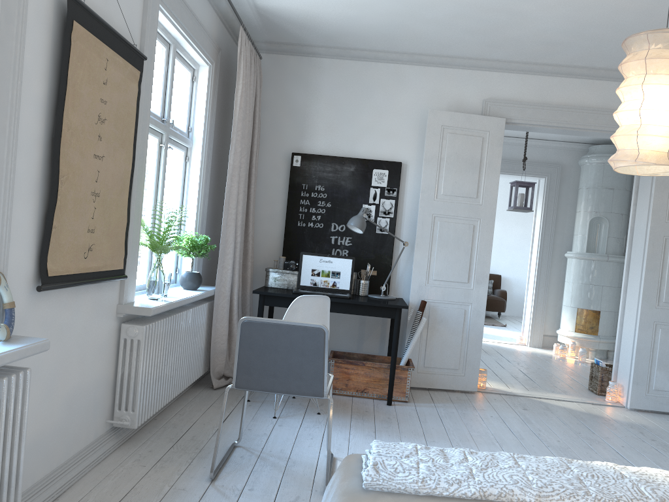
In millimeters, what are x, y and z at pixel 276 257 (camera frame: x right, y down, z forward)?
(-513, -33, 5079)

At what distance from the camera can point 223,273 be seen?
4.28m

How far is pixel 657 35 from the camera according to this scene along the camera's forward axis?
7.35 ft

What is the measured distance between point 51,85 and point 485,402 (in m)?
3.84

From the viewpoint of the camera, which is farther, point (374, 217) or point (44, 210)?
point (374, 217)

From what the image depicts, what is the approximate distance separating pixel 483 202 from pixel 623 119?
2.53 m

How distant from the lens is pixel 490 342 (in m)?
7.95

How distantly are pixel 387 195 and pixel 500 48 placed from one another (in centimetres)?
146

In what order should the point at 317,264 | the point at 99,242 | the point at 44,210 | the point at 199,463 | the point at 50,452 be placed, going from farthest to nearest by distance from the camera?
the point at 317,264 > the point at 199,463 > the point at 99,242 > the point at 50,452 > the point at 44,210

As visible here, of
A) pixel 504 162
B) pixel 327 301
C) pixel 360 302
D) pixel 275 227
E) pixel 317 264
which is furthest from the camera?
pixel 504 162

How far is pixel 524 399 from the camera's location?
16.2ft

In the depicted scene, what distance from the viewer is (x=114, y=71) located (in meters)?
2.59

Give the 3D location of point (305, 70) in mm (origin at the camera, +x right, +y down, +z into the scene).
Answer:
(-252, -1657, 5017)

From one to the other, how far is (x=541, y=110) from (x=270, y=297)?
2761 mm

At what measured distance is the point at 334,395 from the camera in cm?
448

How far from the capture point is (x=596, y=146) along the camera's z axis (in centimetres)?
748

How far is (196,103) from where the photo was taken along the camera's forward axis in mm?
4173

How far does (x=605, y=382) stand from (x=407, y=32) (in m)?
3.59

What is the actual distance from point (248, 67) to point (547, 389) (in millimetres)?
3884

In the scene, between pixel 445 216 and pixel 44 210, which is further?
pixel 445 216

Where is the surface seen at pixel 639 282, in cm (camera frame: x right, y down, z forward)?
(260, 17, 494)

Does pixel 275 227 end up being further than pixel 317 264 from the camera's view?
Yes

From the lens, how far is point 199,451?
3088 millimetres
